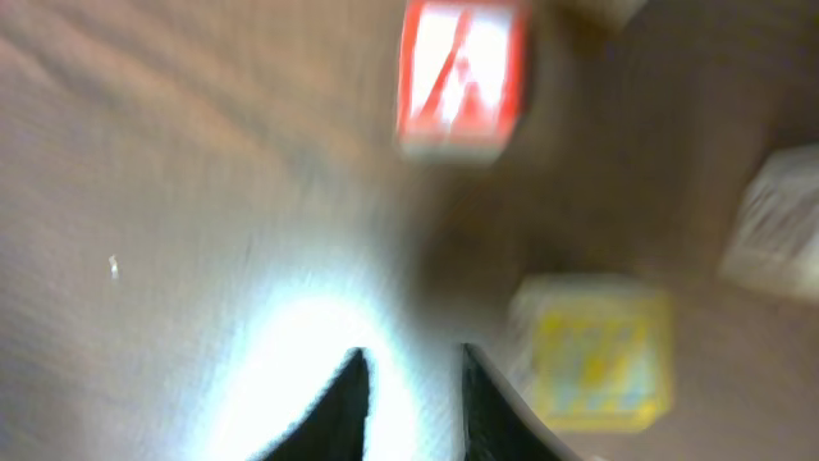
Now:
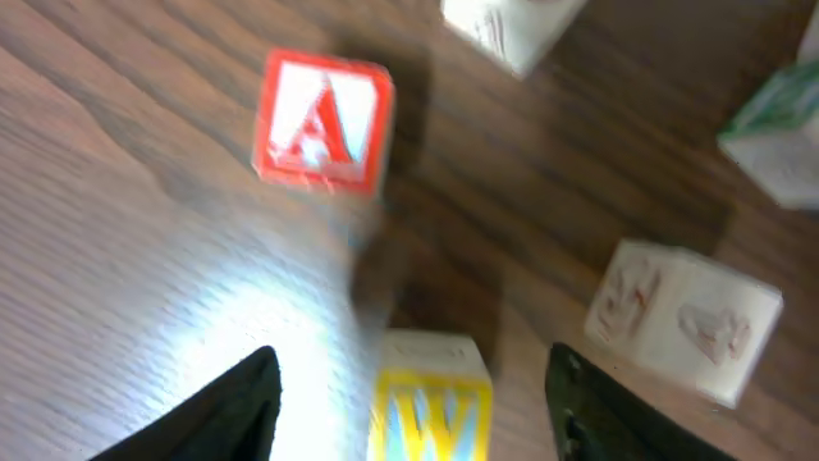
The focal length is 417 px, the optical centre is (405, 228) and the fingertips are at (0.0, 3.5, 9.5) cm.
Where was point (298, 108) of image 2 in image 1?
[438, 55]
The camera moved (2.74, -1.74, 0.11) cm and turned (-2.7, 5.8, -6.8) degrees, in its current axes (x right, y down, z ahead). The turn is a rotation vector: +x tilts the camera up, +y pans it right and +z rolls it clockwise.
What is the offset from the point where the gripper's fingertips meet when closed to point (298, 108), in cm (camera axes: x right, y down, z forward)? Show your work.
Match in image 1: (438, 55)
Lens distortion: small
Corrected for the turn = (438, 55) rotated by (2.7, -5.8, 6.8) degrees = (418, 35)
Parallax in x = 418 - 298 = 120 px
Pixels from centre = 418 - 405 = 13 px
Depth = (focal length · move right - pixels from centre · move ahead) / parallax = (417 · 2.74 - 13 · 0.11) / 120 = (1142.58 - 1.43) / 120 = 1141.15 / 120 = 9.5 cm
Right of the camera = (x - centre x) · depth / focal length = (298 - 405) · 9.5 / 417 = -2.4 cm
Down from the camera = (y - centre y) · depth / focal length = (108 - 228) · 9.5 / 417 = -2.7 cm
From the fingertips = (right, down, depth) - fingertips = (-2.4, -2.7, 9.5) - (0.0, 3.5, 9.5) = (-2.4, -6.2, 0.0) cm
If I closed now, would that point be between the fingertips? no
